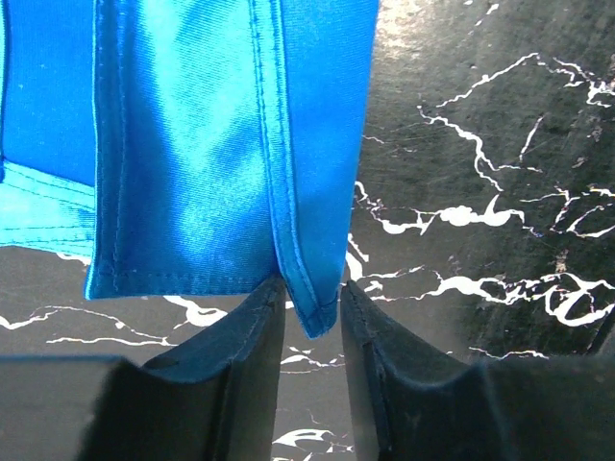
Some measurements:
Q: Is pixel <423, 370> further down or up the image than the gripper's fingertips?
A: Down
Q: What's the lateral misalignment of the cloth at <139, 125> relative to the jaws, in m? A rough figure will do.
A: Left 0.05 m
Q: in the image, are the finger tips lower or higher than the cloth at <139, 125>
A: Lower
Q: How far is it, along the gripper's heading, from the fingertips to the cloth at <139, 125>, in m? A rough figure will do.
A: Approx. 0.02 m
